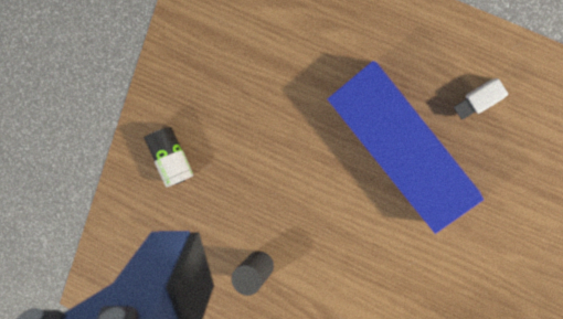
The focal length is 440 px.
**Question:** What's the camera's distance to the cylinder at <252, 273> (inches)? Just the number.
**Answer:** 15.9

**Question:** Tell me the distance between the camera and the block at <405, 147>. Use inches. Just the number.
**Answer:** 13.6

**Question:** Based on this photo, what's the distance between the cylinder at <252, 273> and the plug at <481, 98> (inches)? Just the number.
**Answer:** 9.7

**Question:** Work out how far the plug at <481, 98> is from the camera's viewpoint. Use inches. Just the number.
**Answer:** 13.1

**Question:** For the log: distance between the block at <405, 147> and the battery at <168, 156> (inches)? Just the number.
**Answer:** 8.4

